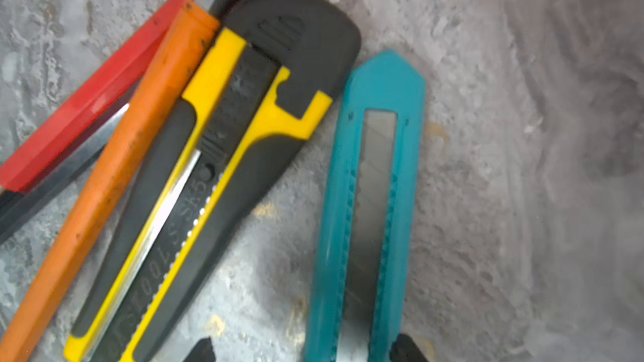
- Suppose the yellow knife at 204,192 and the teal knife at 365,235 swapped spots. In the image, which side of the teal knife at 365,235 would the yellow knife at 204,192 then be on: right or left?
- right
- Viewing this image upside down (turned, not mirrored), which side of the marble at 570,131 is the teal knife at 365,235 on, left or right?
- right
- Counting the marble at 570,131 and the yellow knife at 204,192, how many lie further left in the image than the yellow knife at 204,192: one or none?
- none
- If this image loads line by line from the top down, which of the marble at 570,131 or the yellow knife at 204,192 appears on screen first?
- the marble
